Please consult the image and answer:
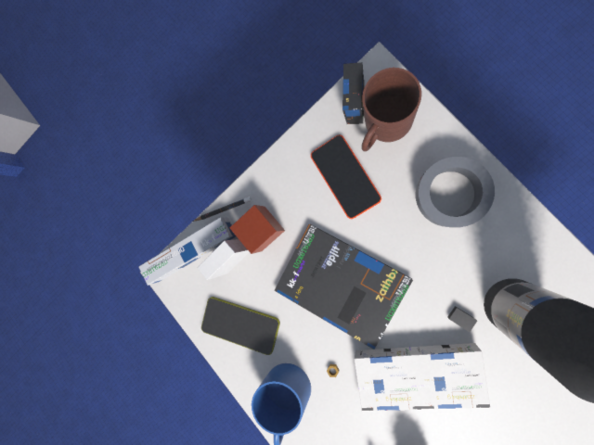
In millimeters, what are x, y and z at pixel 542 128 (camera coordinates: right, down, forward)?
(831, -319, 1211)

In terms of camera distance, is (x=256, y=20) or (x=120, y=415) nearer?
(x=256, y=20)

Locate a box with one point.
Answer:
(187,250)

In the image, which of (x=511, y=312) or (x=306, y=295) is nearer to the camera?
(x=511, y=312)

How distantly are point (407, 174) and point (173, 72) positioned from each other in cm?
128.0

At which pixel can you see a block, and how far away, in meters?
[257,229], 0.605 meters

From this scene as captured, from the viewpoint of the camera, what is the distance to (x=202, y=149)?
4.871 ft

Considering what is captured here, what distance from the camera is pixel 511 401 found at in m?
0.57

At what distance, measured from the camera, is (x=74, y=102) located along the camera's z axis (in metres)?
1.62

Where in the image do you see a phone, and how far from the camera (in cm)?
[345, 177], 62.4 cm

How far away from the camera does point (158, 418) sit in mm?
1527

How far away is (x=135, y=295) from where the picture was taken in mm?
1552

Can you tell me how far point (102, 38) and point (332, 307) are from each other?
1.66 metres

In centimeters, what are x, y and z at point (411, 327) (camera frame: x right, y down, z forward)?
(19.5, 17.9, 60.8)

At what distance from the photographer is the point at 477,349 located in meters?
0.56

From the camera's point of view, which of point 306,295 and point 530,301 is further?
point 306,295

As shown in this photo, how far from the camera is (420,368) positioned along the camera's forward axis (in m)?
0.57

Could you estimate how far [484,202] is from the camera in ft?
1.77

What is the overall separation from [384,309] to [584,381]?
0.976 feet

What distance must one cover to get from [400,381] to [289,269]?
10.13 inches
